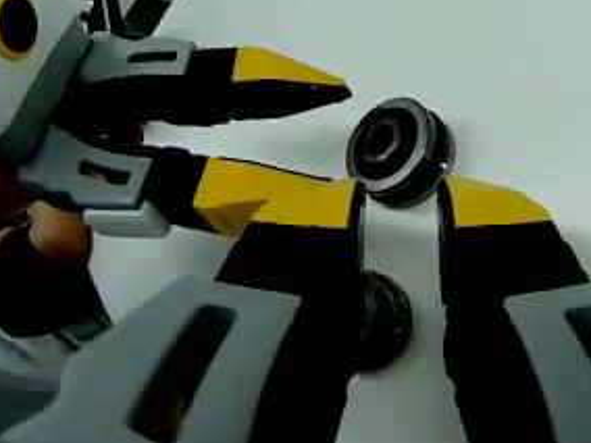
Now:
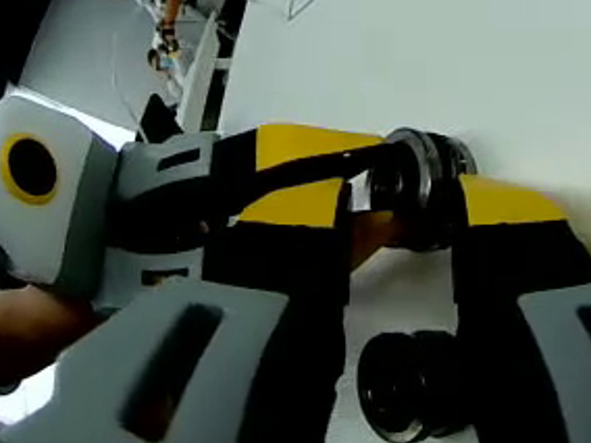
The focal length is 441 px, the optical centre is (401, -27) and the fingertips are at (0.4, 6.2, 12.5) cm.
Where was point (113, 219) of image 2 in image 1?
[68, 94]
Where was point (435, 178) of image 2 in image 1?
[427, 154]
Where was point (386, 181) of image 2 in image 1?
[379, 139]
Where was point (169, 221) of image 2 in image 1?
[125, 114]
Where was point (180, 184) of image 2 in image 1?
[149, 77]
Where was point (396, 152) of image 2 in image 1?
[396, 114]
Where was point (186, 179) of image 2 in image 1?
[157, 75]
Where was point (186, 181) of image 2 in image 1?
[156, 77]
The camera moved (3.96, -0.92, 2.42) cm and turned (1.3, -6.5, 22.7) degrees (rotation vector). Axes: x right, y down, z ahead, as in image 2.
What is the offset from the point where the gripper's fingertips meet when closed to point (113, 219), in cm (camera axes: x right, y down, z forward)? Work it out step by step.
Same point in image 1: (68, 94)
Lens distortion: too large to triangulate
Depth ≈ 13.4 cm
Right of the camera ≈ -12.1 cm
Down from the camera ≈ 10.3 cm
Offset = (right, down, depth) - fingertips = (-12.1, 10.3, 13.4) - (0.4, 6.2, 12.5) = (-12.5, 4.1, 0.9) cm
Between the fingers? no
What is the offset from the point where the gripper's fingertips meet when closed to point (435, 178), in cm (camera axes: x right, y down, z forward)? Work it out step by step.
Same point in image 1: (427, 154)
Lens distortion: noticeable, but triangulation still works here
Without the rotation = (427, 154) rotated by (-1.3, 6.5, -22.7) degrees = (549, 135)
Shift in x = 549 - 435 = 114 px
Pixels from centre = 549 - 401 = 148 px
Depth = (focal length × move right - pixels from centre × move ahead) / shift = (441 × 3.96 - 148 × 2.42) / 114 = (1746.36 - 358.16) / 114 = 1388.2 / 114 = 12.2 cm
Right of the camera ≈ 1.0 cm
Down from the camera ≈ 6.2 cm
Offset = (right, down, depth) - fingertips = (1.0, 6.2, 12.2) - (0.4, 6.2, 12.5) = (0.6, 0.0, -0.3) cm
Between the fingers? yes
